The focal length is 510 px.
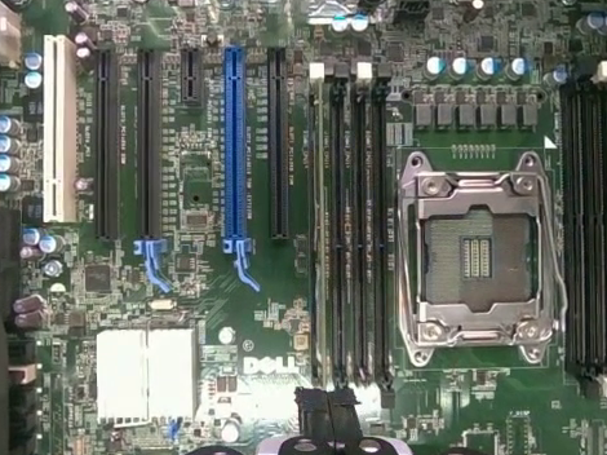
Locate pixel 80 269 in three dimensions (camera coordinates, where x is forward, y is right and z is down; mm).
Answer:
(246, -108, 20)

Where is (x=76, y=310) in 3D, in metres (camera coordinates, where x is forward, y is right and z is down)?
(0.245, -0.109, 0.040)

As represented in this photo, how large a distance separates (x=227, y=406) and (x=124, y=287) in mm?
76

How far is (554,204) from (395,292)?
3.58 inches

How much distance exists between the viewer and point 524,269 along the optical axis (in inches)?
9.79

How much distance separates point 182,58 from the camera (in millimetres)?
237

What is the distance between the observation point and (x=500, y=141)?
0.25 metres

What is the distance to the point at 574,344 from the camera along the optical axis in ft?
0.81

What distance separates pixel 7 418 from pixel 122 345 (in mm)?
55

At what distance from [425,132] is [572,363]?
133mm

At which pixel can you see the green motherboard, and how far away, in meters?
(200, 177), 0.247 meters

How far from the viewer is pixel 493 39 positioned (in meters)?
0.25

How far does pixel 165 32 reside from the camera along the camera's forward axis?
24.7 cm

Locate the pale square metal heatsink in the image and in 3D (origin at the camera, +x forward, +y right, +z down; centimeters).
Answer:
(146,375), at (23.7, -7.3, 6.9)

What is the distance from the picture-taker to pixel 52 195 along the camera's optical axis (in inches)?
9.12

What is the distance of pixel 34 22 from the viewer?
0.24 metres
